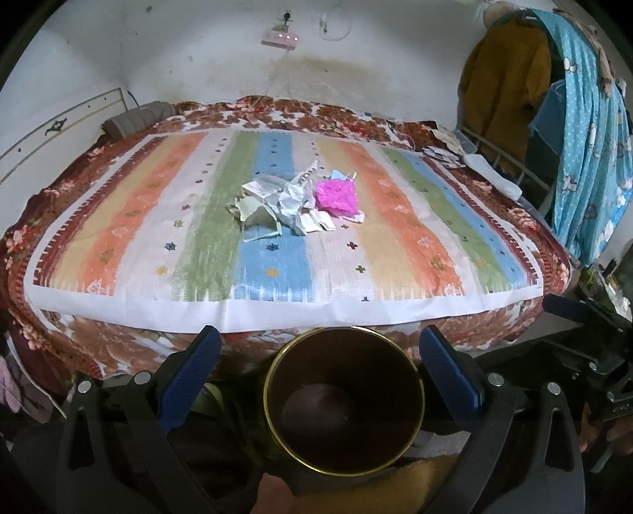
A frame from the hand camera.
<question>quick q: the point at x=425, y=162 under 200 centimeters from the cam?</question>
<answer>yes</answer>
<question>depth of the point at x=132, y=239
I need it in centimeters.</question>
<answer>about 36 centimeters</answer>
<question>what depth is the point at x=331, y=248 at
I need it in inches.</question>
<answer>about 17 inches</answer>
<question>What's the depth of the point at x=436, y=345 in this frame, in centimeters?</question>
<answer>about 9 centimeters</answer>
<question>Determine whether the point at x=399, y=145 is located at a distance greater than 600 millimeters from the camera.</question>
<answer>yes</answer>
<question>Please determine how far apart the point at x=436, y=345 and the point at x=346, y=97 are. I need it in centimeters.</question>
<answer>about 144 centimeters</answer>
